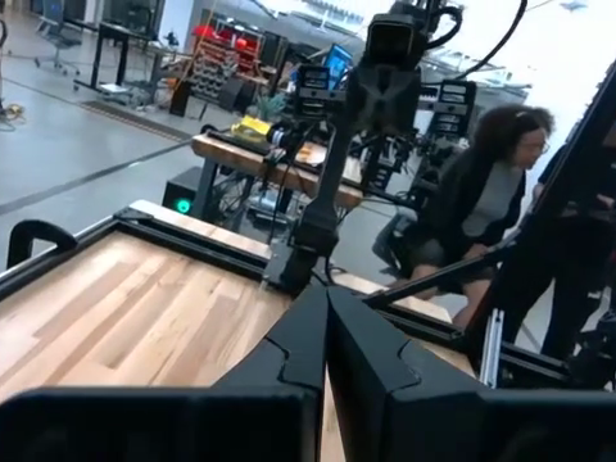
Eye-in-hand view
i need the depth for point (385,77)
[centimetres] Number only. 42.6
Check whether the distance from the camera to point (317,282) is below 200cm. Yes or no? yes
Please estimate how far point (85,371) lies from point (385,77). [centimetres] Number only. 47.0
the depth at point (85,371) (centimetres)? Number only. 47.4
